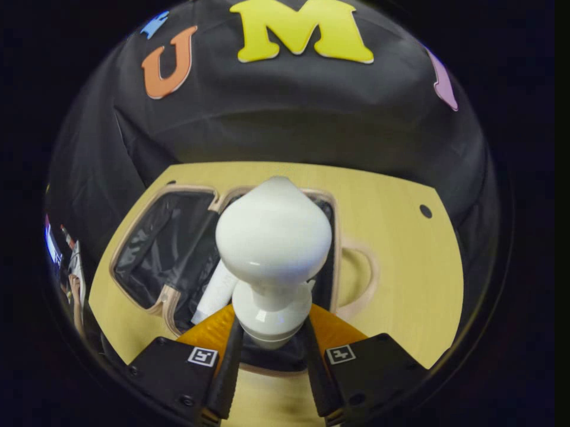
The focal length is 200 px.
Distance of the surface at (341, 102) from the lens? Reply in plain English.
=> The surface at (341, 102) sits 48.1 centimeters from the camera.
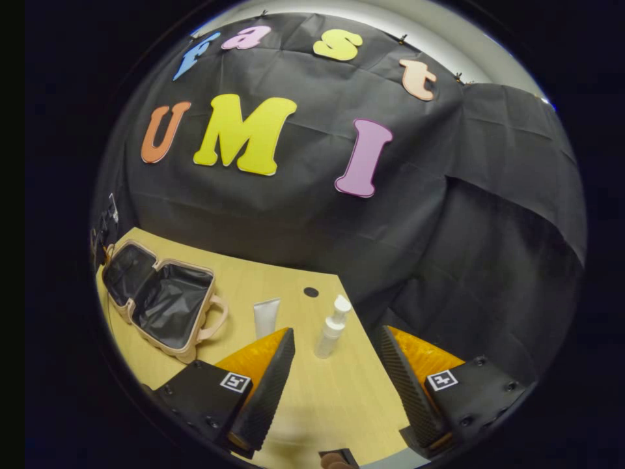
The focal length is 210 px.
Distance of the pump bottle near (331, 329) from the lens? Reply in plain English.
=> The pump bottle near (331, 329) sits 39.8 centimeters from the camera.
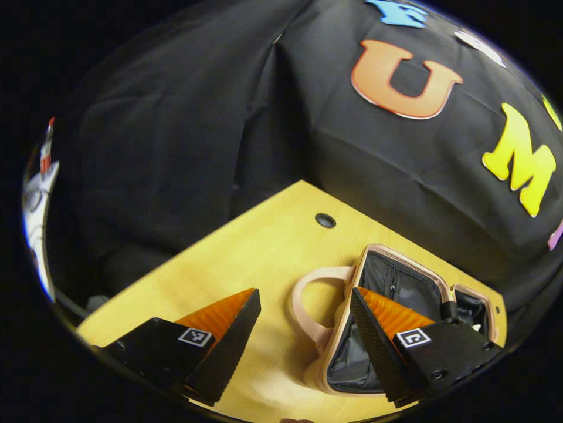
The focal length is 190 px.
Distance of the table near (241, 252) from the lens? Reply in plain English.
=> The table near (241, 252) sits 25.7 centimeters from the camera.
